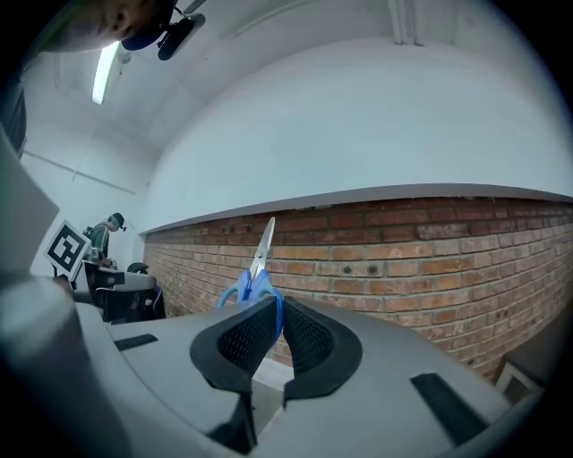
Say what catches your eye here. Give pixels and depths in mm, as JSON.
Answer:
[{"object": "blue handles", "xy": [253, 288], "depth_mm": 121}]

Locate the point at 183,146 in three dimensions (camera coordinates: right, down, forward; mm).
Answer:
(-1135, -938, 1182)

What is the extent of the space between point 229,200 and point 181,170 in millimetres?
879

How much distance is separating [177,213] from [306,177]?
2.990ft

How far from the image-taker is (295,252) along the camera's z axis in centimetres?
53.6

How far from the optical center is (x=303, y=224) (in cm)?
54.6

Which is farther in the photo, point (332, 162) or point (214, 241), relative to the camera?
point (214, 241)

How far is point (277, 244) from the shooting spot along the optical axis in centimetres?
57.9

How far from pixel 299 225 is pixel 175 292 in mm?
1193

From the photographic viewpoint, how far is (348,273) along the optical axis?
0.434 metres

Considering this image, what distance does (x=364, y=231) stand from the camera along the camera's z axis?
0.437 meters

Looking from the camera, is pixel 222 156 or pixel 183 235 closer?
pixel 222 156

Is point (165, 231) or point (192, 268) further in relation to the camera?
point (165, 231)

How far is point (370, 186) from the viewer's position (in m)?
0.329

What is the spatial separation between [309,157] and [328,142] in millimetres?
87

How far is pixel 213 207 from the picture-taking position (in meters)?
0.607

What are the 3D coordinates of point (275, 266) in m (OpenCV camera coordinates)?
(-0.037, 0.157, 0.563)

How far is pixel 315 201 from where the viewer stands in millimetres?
449
